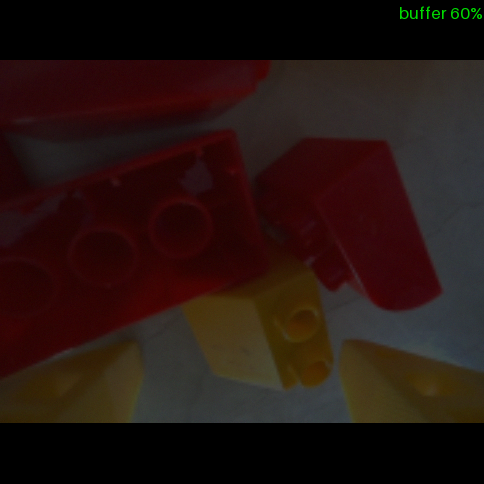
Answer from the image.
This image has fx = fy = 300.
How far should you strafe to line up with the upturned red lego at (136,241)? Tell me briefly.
2.1 centimetres to the left or so.
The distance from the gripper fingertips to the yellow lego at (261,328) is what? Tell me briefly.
Approximately 3.0 centimetres.
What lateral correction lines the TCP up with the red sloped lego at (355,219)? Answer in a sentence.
That's 2.4 centimetres to the right.
